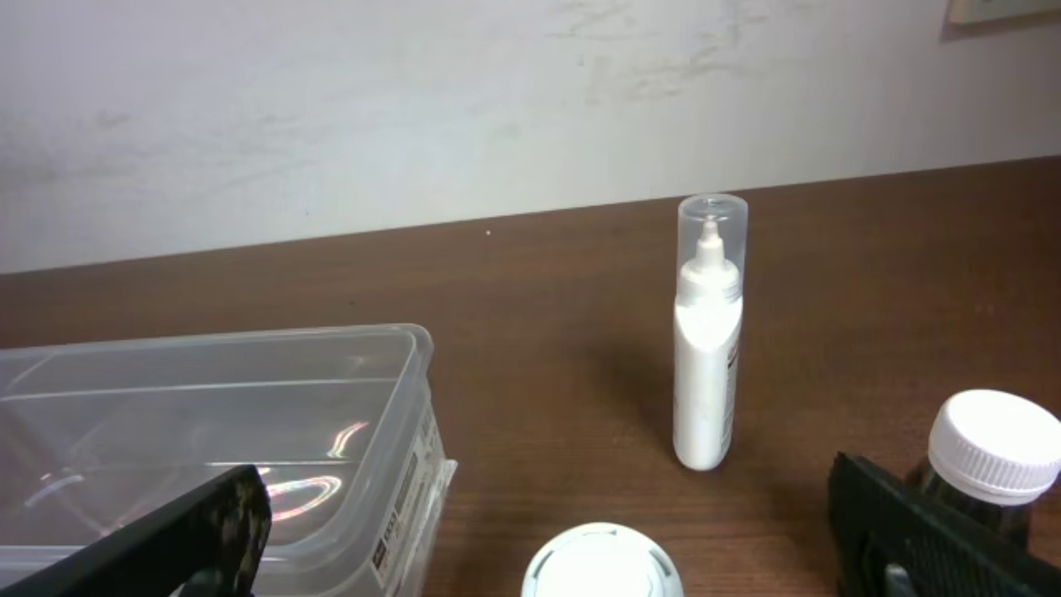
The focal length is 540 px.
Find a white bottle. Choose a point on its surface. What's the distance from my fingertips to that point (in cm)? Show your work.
Where the fingertips would meet: at (524, 494), depth ≈ 9.5 cm
White bottle: at (708, 304), depth ≈ 24.6 cm
Forward = object depth − fingertip depth = 24.6 − 9.5 = 15.1 cm
Right of the fingertips ≈ 8.4 cm
Down from the fingertips ≈ -3.1 cm
Straight-line distance = √(forward² + right² + down²) = √(15.1² + 8.4² + (-3.1)²) = 17.6 cm
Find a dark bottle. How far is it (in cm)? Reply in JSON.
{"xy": [988, 470], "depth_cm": 15.4}
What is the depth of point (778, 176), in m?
0.583
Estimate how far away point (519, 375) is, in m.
0.384
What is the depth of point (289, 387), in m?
0.306
